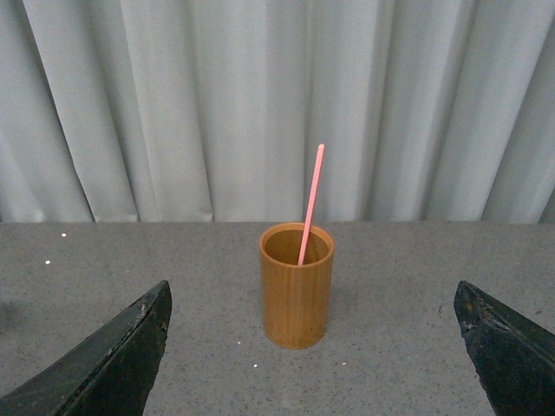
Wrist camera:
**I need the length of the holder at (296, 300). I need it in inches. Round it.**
6 inches, roughly.

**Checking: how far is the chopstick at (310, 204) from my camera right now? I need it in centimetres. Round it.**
40 centimetres.

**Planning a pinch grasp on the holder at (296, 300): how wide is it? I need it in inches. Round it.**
Maybe 3 inches.

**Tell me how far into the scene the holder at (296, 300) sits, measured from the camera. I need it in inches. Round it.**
The holder at (296, 300) sits about 15 inches away.

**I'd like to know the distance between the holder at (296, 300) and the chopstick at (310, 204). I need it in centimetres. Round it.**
The distance is about 11 centimetres.

